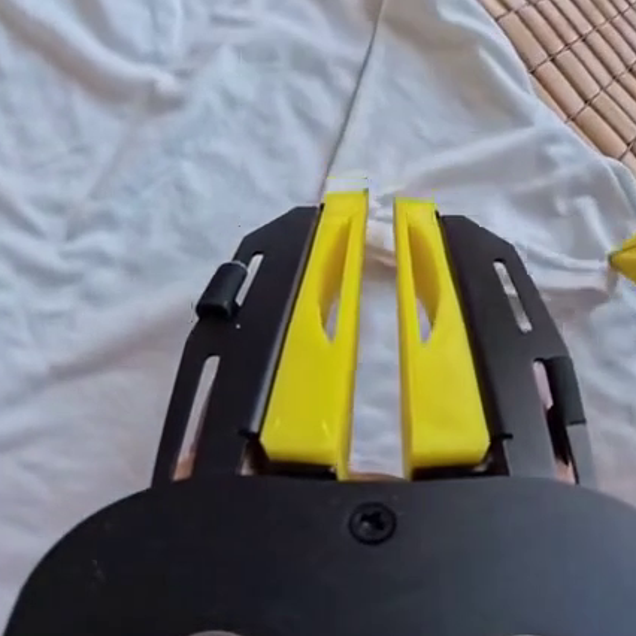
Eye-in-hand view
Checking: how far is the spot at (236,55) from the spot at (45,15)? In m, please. Best guess: 0.103 meters.
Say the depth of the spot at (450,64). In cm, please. Roughly 17.4 centimeters from the viewpoint.
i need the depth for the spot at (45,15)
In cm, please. 14.6 centimeters or so.
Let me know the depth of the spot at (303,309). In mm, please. Its depth is about 88 millimeters.
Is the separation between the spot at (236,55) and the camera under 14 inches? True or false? True
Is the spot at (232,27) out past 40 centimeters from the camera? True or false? False
